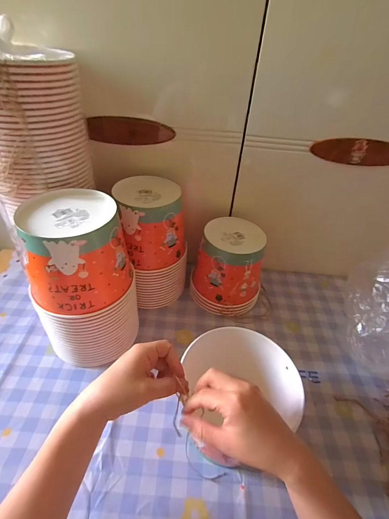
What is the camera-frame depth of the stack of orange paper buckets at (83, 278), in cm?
46.9
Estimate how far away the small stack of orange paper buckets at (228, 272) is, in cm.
60.3
